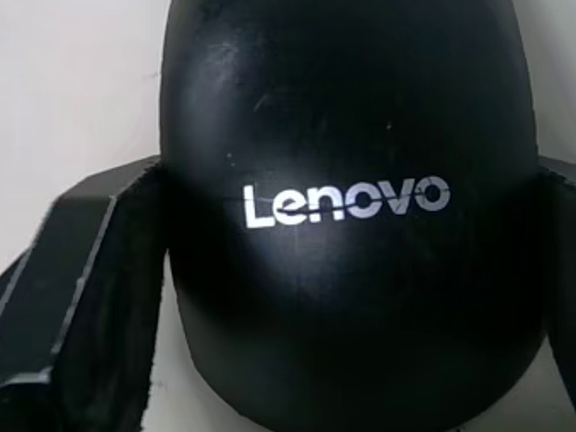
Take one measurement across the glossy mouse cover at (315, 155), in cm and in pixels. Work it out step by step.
Physical span ≈ 5.3 cm
Edge pixels: (167, 168), (534, 137)
Apparent span = √((534 - 167)² + (168 - 137)²) = 368 px
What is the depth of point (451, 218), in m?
0.084
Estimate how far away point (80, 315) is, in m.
0.061
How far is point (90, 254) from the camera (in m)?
0.065
